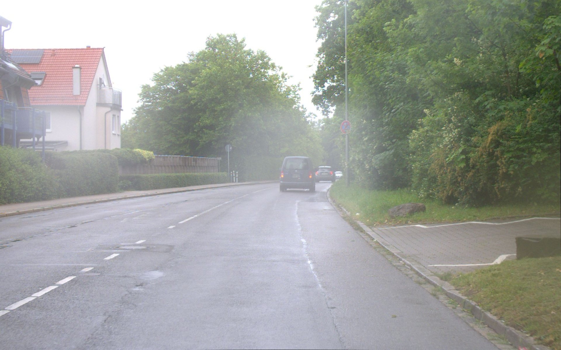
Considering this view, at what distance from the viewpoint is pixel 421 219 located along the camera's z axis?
73.8ft

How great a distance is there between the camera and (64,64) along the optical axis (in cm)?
7114

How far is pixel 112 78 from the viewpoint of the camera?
73.3m

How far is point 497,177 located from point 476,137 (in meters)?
1.48

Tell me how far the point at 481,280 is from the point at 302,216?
15921 mm

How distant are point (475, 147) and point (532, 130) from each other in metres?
2.20

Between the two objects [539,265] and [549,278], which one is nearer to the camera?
[549,278]

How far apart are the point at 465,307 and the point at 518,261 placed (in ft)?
12.7

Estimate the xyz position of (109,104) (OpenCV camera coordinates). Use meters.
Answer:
(-12.02, -4.76, 71.17)

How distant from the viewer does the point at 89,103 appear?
67165mm

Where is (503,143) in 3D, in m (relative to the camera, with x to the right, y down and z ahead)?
(4.83, -0.60, 21.48)

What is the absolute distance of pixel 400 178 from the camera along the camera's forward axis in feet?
119

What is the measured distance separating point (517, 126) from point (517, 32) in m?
2.02

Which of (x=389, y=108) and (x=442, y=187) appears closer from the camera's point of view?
(x=442, y=187)

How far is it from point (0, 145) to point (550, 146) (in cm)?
2710

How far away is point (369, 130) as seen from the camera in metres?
37.9

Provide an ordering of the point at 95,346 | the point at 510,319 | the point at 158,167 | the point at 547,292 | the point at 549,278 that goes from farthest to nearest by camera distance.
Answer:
the point at 158,167
the point at 549,278
the point at 547,292
the point at 510,319
the point at 95,346

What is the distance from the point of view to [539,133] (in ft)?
69.1

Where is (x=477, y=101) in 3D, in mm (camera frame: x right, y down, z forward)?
(5032, -1761, 25301)

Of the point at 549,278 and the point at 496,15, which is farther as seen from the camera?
the point at 496,15

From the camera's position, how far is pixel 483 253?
15.7 meters

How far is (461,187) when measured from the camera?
24113mm

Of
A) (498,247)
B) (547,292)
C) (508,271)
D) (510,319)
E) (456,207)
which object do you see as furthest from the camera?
(456,207)
